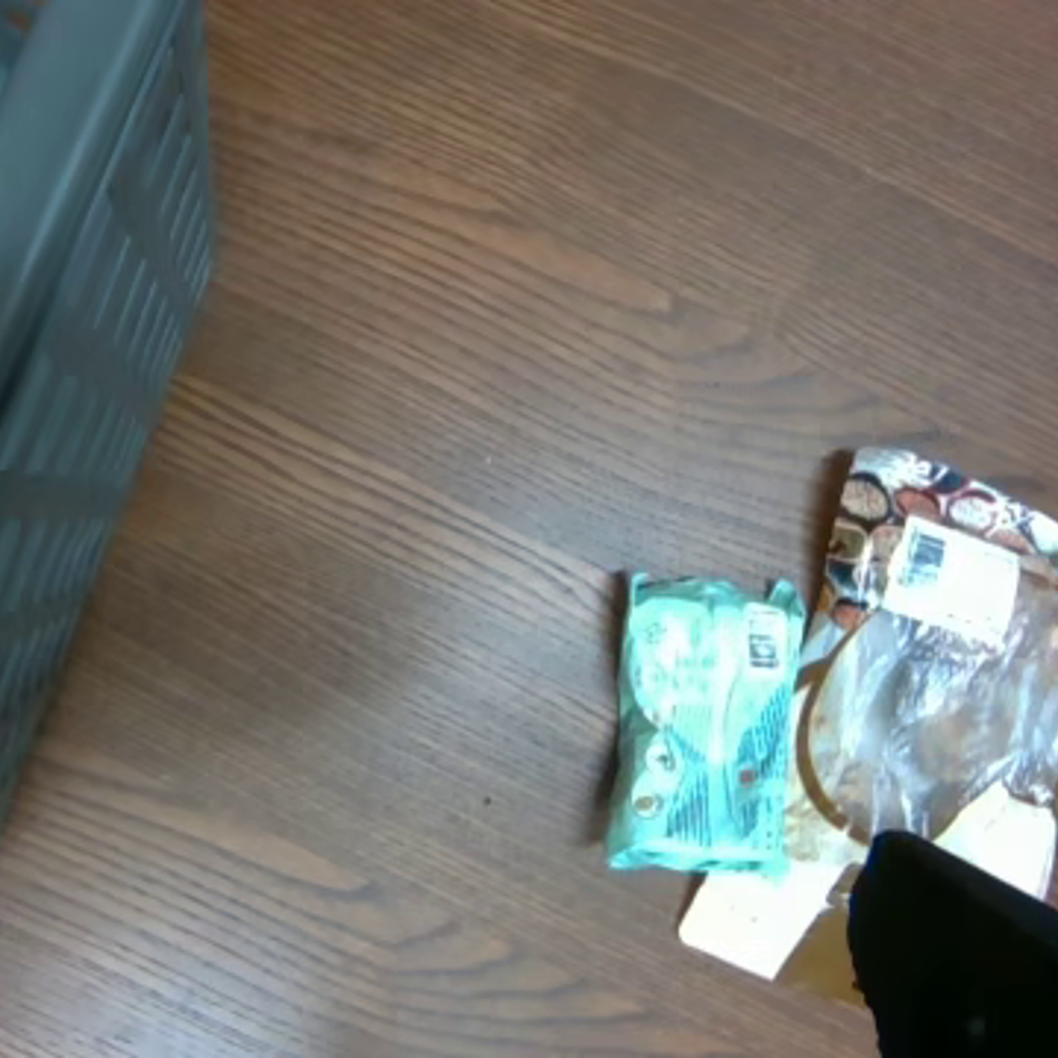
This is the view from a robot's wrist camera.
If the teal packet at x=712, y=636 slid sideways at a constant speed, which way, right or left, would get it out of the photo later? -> left
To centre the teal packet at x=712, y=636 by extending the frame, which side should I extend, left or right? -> right
